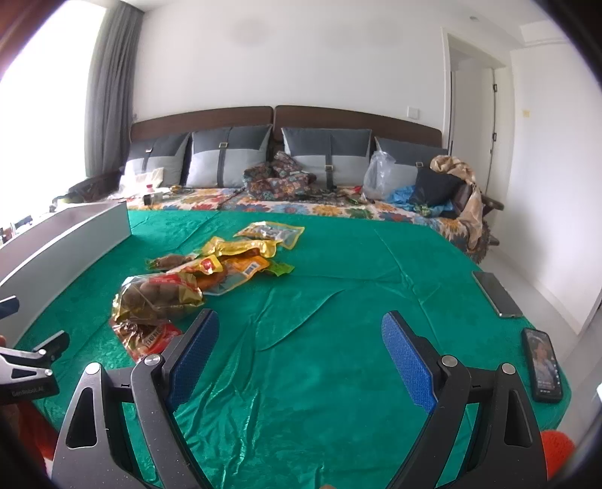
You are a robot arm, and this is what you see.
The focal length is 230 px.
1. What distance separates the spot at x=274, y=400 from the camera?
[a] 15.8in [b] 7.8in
[b]
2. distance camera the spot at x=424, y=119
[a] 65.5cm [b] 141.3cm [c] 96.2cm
[b]
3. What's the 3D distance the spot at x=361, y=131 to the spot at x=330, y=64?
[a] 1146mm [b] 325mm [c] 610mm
[c]
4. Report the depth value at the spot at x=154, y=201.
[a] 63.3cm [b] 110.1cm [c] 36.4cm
[b]
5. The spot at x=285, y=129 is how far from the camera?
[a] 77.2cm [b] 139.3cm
[b]
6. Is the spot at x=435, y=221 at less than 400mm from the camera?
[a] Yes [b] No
[b]
